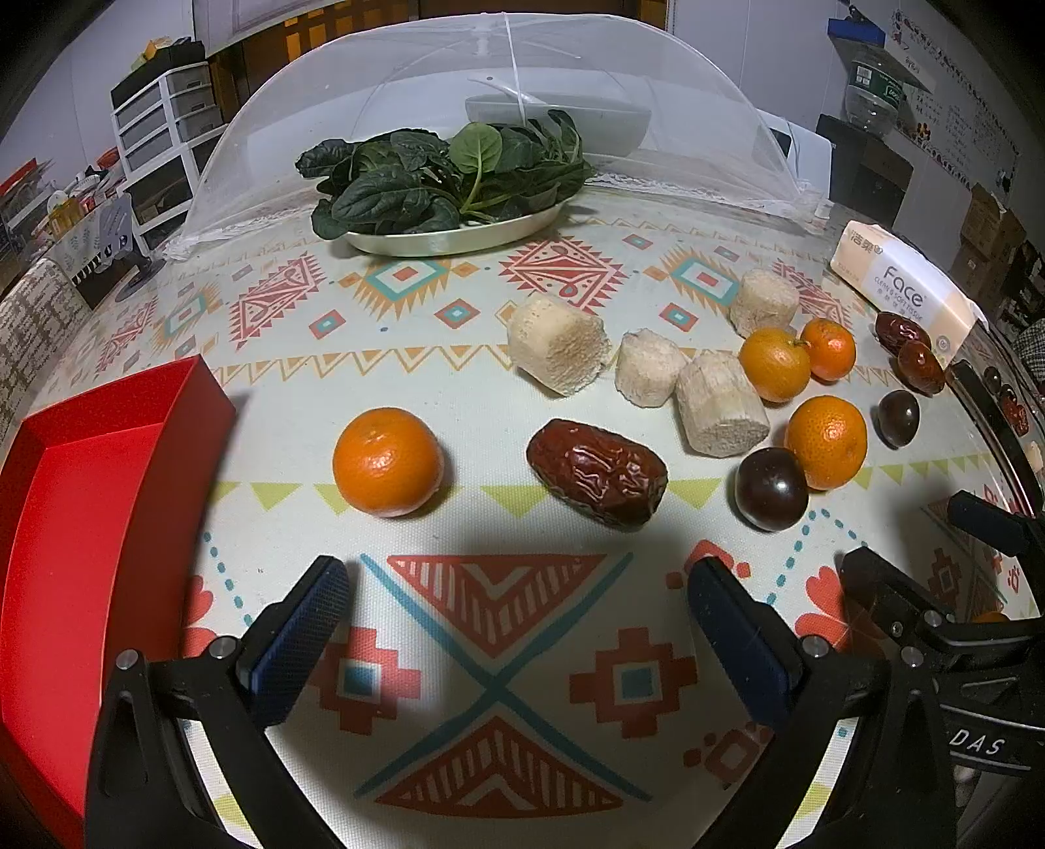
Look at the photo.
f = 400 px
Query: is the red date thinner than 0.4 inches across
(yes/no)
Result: No.
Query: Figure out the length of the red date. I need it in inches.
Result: 1.7 inches.
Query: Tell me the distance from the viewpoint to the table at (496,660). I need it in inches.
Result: 3.9 inches.
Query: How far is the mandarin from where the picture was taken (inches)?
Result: 4.2 inches.
